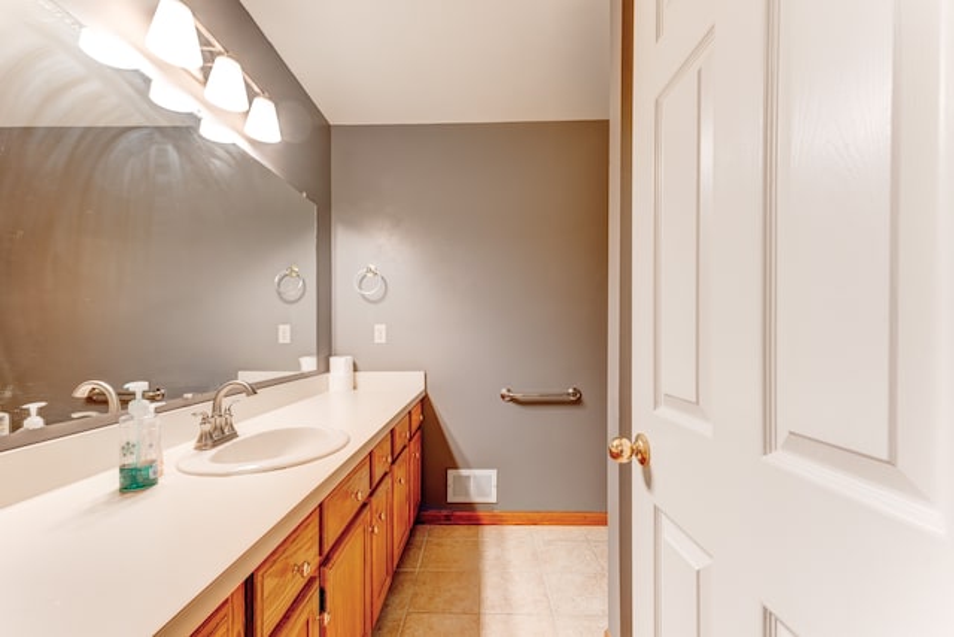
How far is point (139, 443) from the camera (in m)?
0.855
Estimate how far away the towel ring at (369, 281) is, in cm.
241.6
